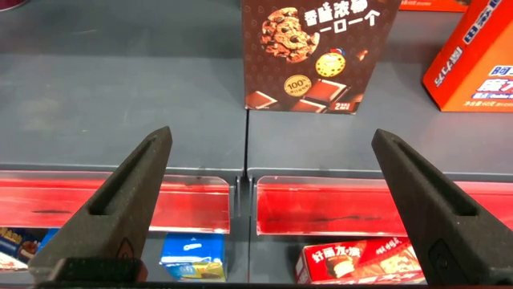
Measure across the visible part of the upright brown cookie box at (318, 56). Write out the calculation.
True span ≈ 9.3 cm
Endpoints: (244, 56), (378, 56)
Span in the image = 378 - 244 = 134 px
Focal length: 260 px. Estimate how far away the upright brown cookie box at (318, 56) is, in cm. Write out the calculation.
Distance from the camera = focal length × true span / span in the image = 260 × 9.3 / 134 = 18.0 cm
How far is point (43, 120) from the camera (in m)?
0.212
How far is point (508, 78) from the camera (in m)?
0.199
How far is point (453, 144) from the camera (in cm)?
20.4
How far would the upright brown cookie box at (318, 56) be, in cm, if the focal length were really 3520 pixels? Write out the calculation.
Distance from the camera = focal length × true span / span in the image = 3520 × 9.3 / 134 = 244.3 cm
